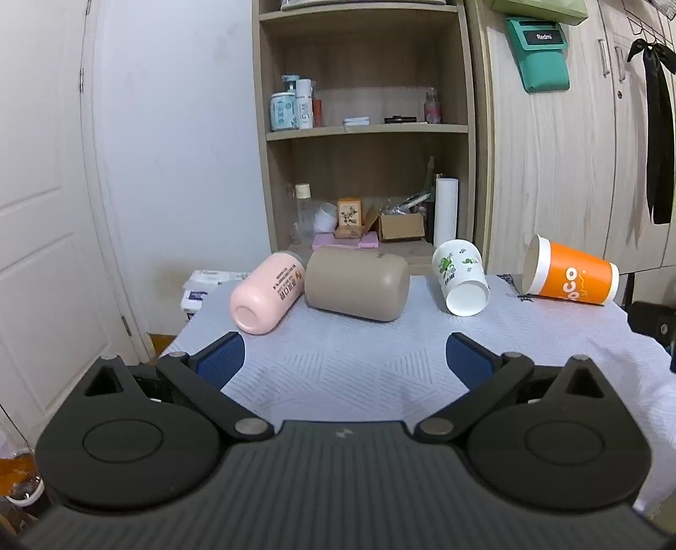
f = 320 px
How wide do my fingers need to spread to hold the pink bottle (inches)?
I'd estimate 2.2 inches.
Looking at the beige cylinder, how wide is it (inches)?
Around 2.9 inches across.
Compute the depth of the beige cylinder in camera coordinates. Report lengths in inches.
Its depth is about 13.0 inches.
